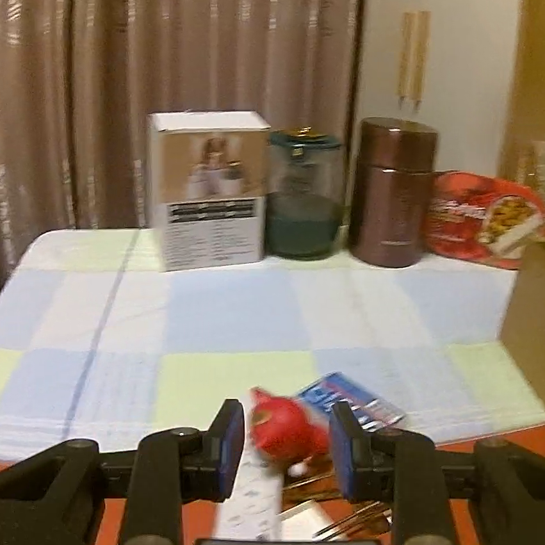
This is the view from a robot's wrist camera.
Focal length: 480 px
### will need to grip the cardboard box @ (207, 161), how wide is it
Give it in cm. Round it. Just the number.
14

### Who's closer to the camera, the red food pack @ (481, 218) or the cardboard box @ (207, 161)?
cardboard box

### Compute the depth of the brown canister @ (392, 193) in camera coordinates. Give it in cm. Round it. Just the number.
61

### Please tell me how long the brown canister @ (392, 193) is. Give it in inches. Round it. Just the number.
8

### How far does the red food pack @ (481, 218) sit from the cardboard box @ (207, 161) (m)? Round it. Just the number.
0.41

